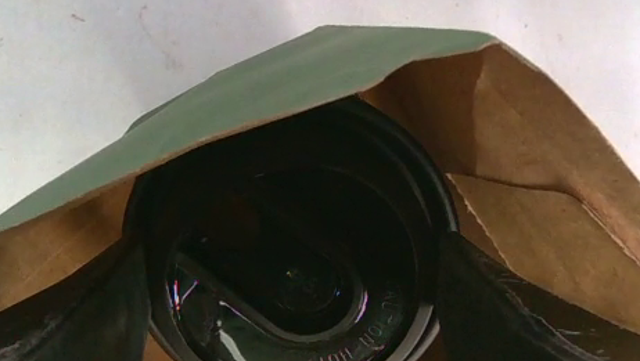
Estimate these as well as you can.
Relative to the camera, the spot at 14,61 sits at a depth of 12.0 inches.
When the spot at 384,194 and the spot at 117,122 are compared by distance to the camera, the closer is the spot at 384,194.
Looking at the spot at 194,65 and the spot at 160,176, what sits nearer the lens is the spot at 160,176.
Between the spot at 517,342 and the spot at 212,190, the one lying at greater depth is the spot at 212,190.
